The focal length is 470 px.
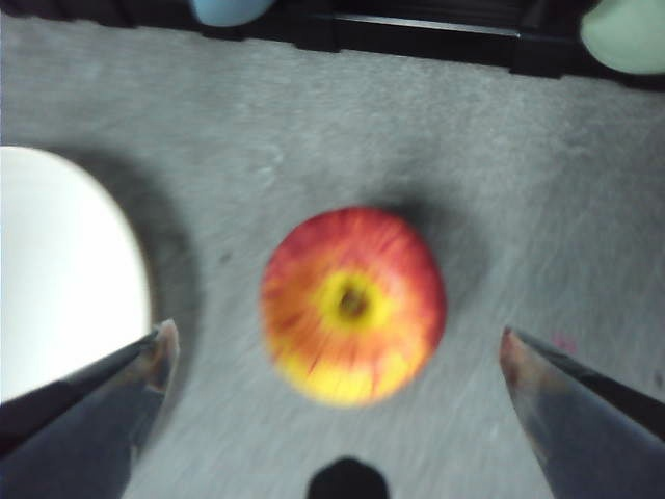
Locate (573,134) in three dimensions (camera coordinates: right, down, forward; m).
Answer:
(0.106, -0.052, 0.215)

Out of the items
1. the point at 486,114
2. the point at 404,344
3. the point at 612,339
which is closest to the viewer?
the point at 404,344

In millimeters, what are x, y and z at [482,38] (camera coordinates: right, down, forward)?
(65, -95, 214)

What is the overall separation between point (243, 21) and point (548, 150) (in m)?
0.149

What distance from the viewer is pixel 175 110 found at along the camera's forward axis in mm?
259

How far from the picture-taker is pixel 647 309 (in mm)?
195

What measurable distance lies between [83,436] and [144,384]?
0.072ft

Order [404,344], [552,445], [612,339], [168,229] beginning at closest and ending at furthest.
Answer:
1. [552,445]
2. [404,344]
3. [612,339]
4. [168,229]

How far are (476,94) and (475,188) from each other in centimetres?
4.8

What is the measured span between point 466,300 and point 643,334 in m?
0.071

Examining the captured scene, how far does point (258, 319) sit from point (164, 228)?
0.072 m

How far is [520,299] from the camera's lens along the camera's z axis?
0.673 ft

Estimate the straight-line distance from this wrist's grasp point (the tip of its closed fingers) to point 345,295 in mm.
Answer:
27

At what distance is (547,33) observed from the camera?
0.669ft

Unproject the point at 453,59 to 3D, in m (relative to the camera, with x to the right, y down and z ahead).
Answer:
(0.056, -0.093, 0.232)

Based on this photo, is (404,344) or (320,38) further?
(320,38)

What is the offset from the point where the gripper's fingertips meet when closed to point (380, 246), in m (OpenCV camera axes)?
(0.014, -0.026, 0.023)

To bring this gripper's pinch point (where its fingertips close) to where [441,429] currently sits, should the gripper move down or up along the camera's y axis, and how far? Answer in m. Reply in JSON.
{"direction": "down", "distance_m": 0.052}

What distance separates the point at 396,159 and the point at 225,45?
0.389 feet

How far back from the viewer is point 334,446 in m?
0.208

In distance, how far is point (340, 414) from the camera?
0.210 meters

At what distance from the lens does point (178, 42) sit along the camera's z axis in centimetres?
26.8

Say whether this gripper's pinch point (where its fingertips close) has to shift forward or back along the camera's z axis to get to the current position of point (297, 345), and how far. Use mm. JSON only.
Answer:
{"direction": "forward", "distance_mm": 19}

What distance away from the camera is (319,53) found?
0.818 ft

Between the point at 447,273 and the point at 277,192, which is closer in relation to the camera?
the point at 447,273

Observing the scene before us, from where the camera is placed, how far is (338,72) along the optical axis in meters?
0.245

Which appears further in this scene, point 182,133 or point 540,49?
point 182,133
